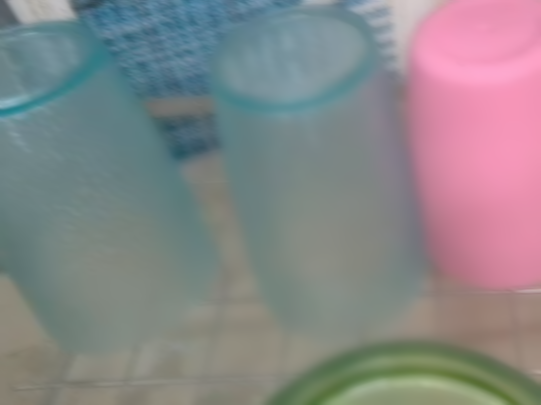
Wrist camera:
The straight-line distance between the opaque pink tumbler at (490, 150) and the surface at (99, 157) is 14.2 cm.
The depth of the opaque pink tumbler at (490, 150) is 18.1 cm.
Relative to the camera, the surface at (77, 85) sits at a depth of 20.7 cm.
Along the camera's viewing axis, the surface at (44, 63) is 21.5 cm out.
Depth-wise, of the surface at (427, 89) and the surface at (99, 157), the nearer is the surface at (427, 89).
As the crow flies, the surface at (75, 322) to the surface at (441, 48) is 18.5 cm.
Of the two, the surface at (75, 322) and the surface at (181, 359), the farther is the surface at (181, 359).
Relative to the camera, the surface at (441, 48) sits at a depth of 18.4 cm.
